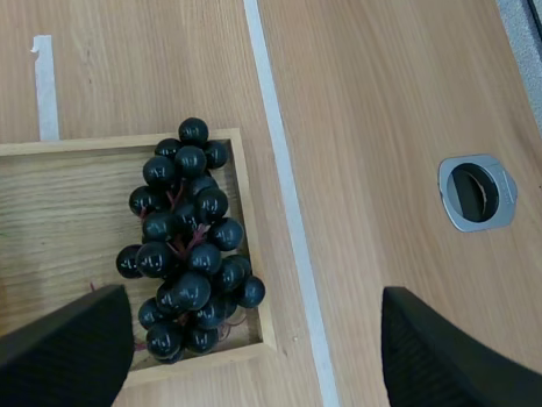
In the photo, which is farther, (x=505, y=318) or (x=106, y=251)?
(x=505, y=318)

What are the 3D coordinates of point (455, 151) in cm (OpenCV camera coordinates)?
(16.8, -4.7, 39.7)

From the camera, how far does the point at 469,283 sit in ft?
1.22

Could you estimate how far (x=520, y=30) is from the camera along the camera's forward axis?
426 mm

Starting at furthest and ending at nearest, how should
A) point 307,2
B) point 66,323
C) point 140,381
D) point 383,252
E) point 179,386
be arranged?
point 307,2 → point 383,252 → point 179,386 → point 140,381 → point 66,323

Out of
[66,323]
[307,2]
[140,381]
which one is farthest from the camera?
[307,2]

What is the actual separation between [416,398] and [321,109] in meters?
0.31

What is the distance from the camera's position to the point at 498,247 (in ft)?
1.26

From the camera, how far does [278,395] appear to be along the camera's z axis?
1.053 ft

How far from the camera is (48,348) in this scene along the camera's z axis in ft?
0.28

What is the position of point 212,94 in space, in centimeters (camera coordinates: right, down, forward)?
(-4.6, -8.7, 35.9)

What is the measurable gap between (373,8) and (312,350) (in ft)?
1.02

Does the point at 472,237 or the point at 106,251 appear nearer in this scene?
the point at 106,251

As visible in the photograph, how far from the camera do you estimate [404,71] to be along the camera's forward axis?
0.40m

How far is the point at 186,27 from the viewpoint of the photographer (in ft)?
1.20

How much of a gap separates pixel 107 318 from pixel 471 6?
471mm

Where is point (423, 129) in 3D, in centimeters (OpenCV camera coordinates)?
(13.8, -6.7, 39.4)

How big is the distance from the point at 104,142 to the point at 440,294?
11.06 inches

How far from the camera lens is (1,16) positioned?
1.110 feet

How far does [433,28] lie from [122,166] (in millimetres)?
316

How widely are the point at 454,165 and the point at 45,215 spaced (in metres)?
0.33

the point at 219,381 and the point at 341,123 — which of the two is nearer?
the point at 219,381

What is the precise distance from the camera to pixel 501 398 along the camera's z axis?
6.1cm
